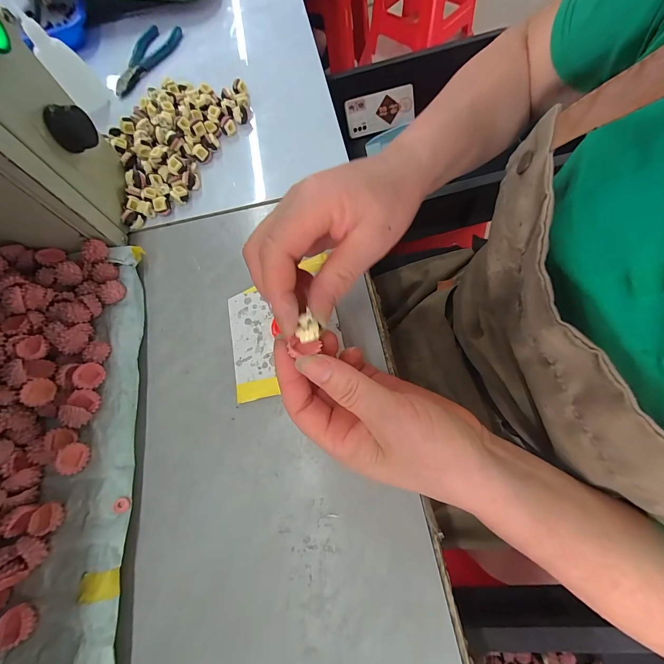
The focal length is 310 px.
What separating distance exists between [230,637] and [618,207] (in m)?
0.343

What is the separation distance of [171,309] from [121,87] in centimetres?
31.8

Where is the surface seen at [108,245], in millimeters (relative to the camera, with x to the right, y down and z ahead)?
(-201, -78, 277)

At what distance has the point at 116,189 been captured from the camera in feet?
0.986

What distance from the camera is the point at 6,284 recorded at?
0.230m

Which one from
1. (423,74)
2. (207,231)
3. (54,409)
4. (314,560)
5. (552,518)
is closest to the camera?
(552,518)

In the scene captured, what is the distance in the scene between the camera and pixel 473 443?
16.8 centimetres

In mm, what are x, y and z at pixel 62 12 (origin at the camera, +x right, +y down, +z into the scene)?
(-387, -457, 442)

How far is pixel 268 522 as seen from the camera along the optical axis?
21.2cm

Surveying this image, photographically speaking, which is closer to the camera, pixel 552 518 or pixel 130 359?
pixel 552 518

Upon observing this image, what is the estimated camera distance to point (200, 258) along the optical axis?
287 mm

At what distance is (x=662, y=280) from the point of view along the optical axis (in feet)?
0.509

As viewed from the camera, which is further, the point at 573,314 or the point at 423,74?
the point at 423,74

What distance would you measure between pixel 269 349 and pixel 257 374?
0.022 m

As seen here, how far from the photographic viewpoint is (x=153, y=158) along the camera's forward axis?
0.302m

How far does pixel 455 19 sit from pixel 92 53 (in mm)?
1582

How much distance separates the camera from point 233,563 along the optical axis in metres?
0.209

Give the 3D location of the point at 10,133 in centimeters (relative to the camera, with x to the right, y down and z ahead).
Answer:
(-21.1, -13.0, 20.2)

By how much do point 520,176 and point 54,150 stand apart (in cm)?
33.1

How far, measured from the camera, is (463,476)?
0.162 metres

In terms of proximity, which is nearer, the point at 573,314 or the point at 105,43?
the point at 573,314

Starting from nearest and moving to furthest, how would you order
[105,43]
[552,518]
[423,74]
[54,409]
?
[552,518], [54,409], [105,43], [423,74]

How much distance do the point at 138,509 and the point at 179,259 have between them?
0.678 feet
